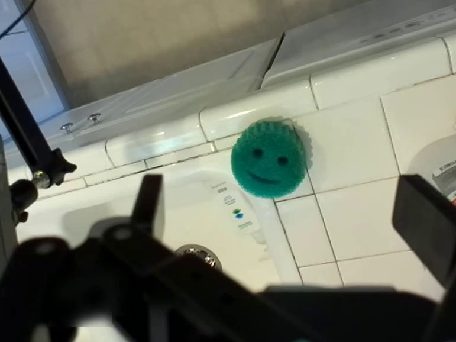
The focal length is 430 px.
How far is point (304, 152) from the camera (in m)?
0.57
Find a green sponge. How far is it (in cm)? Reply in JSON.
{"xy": [268, 163], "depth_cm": 55.8}
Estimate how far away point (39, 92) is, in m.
1.51
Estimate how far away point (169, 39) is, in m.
1.53
